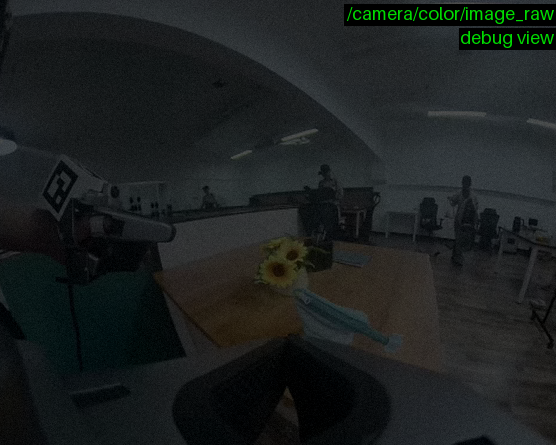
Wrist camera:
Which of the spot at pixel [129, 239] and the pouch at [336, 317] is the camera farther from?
The pouch at [336, 317]
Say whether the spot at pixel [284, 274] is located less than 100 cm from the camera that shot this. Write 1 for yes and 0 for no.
1
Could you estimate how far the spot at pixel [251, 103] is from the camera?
Approximately 318.0 cm
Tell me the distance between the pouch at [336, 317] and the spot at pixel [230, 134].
Approximately 529.2 cm
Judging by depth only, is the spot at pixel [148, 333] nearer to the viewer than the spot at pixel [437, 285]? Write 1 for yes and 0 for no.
1
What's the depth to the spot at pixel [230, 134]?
Approximately 466.0 cm
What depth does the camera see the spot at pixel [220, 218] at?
Approximately 101.8 cm
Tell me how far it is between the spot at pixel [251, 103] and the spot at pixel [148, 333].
Approximately 377.2 cm
